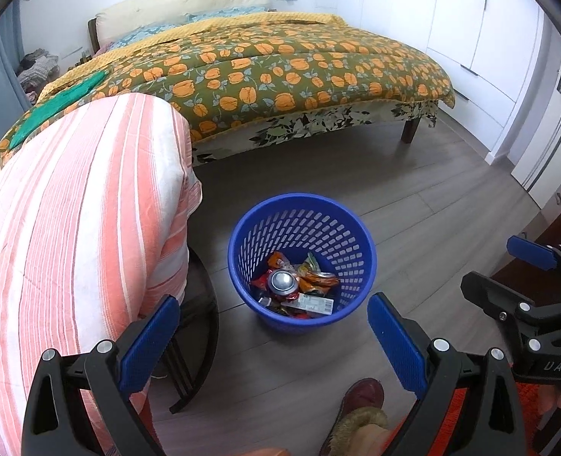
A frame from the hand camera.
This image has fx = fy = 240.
the drink can at (283, 281) observed depth (mm) ... 480
the blue perforated bin at (336, 226) distance from viewpoint (mm) ... 476
distance between the surface at (316, 130) and the surface at (393, 153) (mm) ... 482
spatial distance the drink can at (283, 281) to the bed at (275, 74) (mm) ... 490
dist the black-framed chair at (212, 347) to the blue perforated bin at (336, 226) (mm) ... 408
the surface at (158, 397) camera distance (mm) ... 419
camera depth of the bed at (275, 74) (mm) ... 482
sensor-to-surface at (244, 296) distance (mm) ... 332
